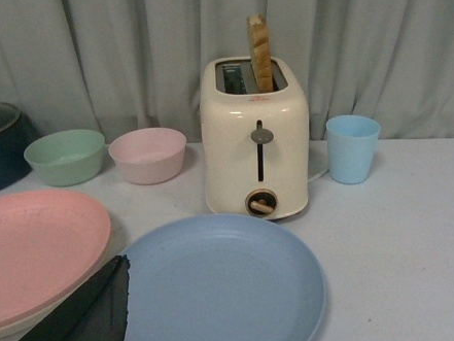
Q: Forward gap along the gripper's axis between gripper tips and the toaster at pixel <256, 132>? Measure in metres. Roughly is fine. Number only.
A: 0.33
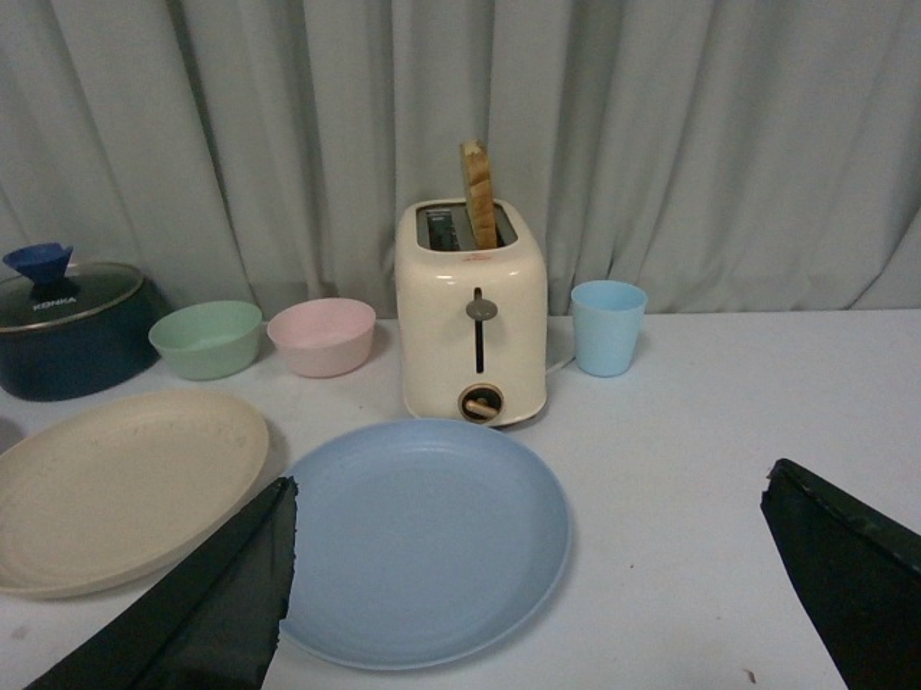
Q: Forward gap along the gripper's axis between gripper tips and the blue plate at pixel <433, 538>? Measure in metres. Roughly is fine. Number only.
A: 0.22
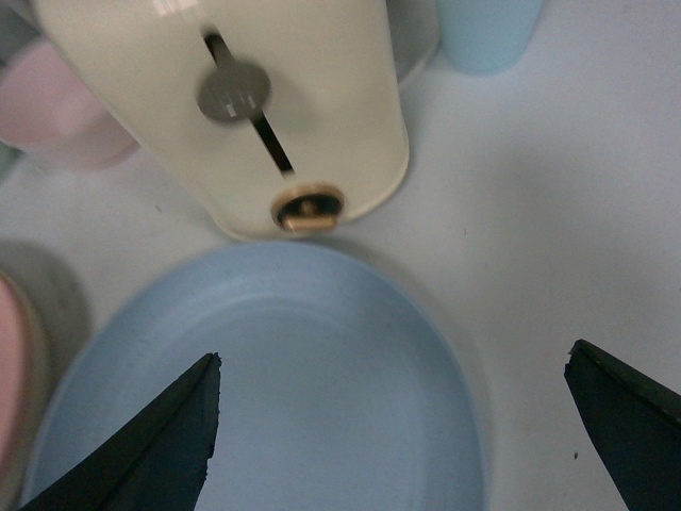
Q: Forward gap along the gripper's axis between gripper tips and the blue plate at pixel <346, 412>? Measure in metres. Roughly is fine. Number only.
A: 0.07
